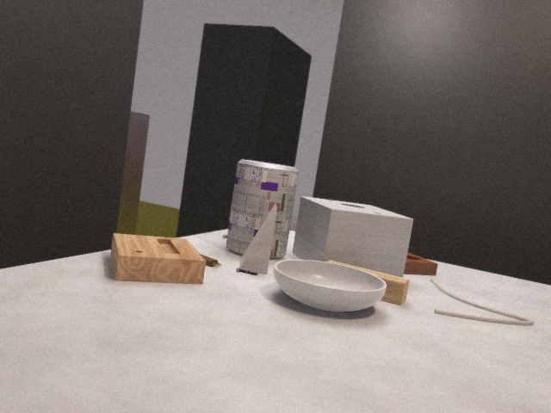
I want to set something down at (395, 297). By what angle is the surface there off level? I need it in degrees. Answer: 90°
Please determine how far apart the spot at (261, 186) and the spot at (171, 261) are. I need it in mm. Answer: 170 mm
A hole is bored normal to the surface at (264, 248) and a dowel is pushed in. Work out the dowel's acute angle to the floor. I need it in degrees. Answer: 0°
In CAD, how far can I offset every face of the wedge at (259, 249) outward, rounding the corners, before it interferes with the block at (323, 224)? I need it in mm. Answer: 52 mm
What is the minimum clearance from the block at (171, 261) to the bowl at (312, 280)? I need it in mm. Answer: 60 mm
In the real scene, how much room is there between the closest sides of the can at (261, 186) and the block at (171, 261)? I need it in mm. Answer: 75 mm
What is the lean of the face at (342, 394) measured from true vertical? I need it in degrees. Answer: 90°
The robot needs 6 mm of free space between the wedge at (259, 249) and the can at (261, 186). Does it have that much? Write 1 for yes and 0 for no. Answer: 1
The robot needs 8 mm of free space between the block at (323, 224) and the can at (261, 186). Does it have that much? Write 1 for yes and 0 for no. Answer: 1
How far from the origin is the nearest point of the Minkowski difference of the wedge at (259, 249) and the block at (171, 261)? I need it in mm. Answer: 50 mm
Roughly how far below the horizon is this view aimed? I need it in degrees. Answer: 6°
